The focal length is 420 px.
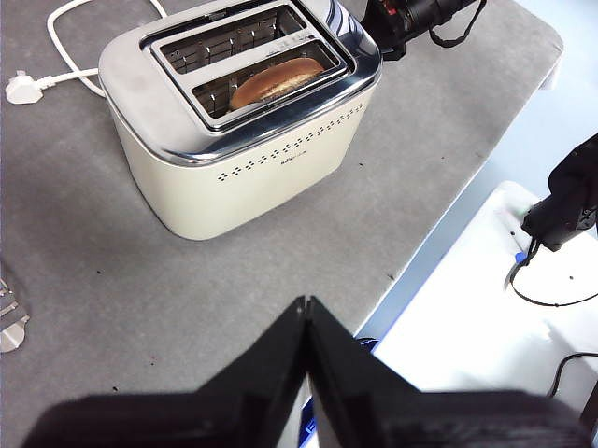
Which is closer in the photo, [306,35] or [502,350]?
[306,35]

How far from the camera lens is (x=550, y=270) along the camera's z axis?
0.562 meters

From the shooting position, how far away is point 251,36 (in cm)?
43.5

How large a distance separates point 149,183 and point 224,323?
16.7cm

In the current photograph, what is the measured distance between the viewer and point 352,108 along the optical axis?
41.5 cm

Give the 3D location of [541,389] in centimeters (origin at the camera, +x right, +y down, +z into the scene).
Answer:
(27.3, 19.2, 49.4)

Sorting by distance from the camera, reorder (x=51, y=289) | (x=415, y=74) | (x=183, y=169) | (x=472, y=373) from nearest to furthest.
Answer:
(x=183, y=169), (x=51, y=289), (x=472, y=373), (x=415, y=74)

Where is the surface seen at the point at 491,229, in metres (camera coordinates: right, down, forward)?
(0.251, 0.006, 0.577)

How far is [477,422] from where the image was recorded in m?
0.052

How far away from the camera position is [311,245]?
0.518 metres

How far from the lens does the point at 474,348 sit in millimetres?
502

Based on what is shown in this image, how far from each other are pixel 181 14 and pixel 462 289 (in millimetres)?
438

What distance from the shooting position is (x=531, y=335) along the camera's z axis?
52.1cm

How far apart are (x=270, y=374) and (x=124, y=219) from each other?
45.2 centimetres

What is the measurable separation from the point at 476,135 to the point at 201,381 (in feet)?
1.687

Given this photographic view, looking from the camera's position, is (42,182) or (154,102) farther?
(42,182)

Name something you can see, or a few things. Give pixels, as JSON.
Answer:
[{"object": "white power cable", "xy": [52, 26]}]

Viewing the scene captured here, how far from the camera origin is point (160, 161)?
335mm
